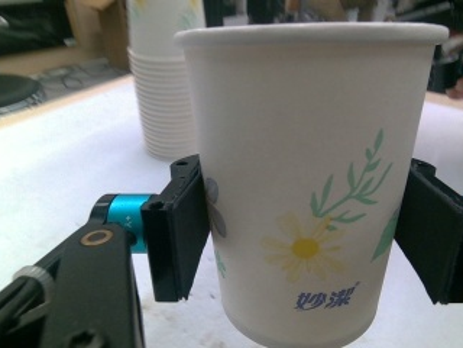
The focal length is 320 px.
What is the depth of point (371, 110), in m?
0.060
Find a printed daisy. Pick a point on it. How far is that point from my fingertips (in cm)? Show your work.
Where the fingertips would meet: at (297, 194), depth ≈ 11.4 cm
Printed daisy: at (301, 254), depth ≈ 6.9 cm
Ahead = object depth − fingertip depth = 6.9 − 11.4 = -4.5 cm
Right of the fingertips ≈ -0.3 cm
Down from the fingertips ≈ 1.0 cm
Distance = √(ahead² + right² + down²) = √((-4.5)² + (-0.3)² + 1.0²) = 4.6 cm
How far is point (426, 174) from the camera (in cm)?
8.4
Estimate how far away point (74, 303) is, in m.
0.049
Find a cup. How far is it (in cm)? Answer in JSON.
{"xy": [310, 90], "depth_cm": 5.7}
